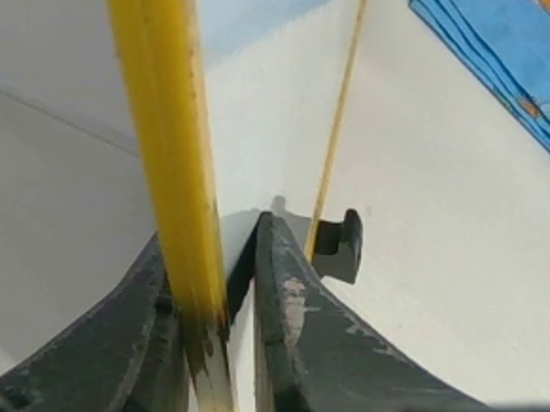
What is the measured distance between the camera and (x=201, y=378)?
127mm

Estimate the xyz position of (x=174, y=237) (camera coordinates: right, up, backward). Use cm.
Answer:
(-1.1, -0.3, -9.3)

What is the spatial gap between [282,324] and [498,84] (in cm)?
35.0

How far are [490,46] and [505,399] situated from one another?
18.0 cm

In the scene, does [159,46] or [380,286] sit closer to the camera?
[159,46]

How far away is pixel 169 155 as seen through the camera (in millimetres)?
80

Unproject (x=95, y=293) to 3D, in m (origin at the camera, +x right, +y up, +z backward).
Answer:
(-0.055, -0.026, -0.248)

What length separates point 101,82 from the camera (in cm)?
27.6

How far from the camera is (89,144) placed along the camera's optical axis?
0.265 meters

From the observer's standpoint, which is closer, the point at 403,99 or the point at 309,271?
the point at 309,271

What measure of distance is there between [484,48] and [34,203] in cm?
26.4

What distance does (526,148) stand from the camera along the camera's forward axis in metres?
0.421

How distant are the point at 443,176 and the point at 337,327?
0.285 m

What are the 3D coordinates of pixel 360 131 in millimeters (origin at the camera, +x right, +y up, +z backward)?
(35, 32, -349)

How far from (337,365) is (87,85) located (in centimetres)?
20.8

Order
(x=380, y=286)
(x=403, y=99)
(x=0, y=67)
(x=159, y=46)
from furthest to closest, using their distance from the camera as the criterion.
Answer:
(x=403, y=99), (x=380, y=286), (x=0, y=67), (x=159, y=46)

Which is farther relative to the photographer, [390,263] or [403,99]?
[403,99]

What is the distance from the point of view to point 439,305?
33.9 centimetres

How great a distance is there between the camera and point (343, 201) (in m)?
0.326

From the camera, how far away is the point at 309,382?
0.263ft

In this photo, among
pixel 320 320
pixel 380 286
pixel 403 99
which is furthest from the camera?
pixel 403 99

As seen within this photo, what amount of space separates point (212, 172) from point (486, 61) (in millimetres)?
357

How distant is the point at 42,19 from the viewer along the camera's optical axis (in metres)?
0.271
